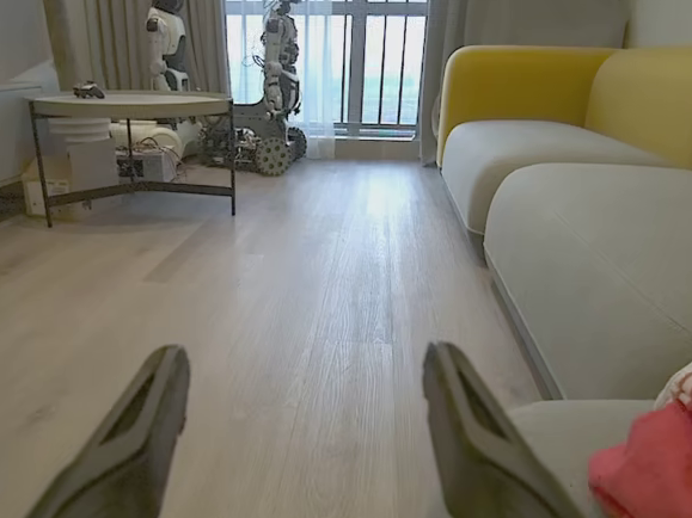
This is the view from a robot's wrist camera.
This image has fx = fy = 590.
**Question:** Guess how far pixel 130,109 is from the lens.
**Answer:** 213cm.

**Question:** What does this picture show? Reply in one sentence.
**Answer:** A room with a wooden-look floor, a yellow and pale grey sofa on the right, a round table on the left, and robots standing near a bright window, with two gripper fingers in the foreground.

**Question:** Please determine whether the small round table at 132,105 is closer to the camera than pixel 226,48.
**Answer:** Yes.

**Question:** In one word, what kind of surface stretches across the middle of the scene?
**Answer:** Floor

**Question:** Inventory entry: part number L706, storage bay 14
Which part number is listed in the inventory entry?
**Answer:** The part number listed is L706.

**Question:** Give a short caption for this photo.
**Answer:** Gripper's view of a living room

